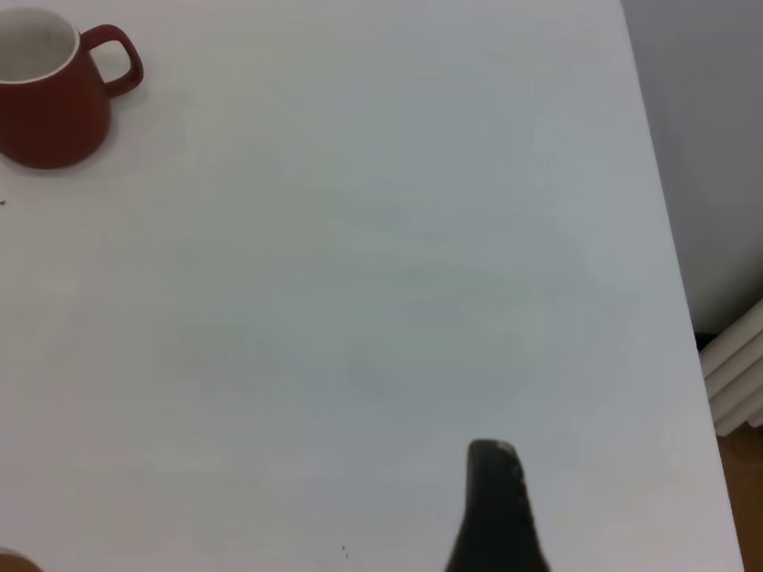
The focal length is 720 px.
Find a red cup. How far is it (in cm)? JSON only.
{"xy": [54, 92], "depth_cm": 49.6}
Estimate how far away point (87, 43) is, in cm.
52.8
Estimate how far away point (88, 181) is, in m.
0.56
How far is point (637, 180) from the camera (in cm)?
60.8
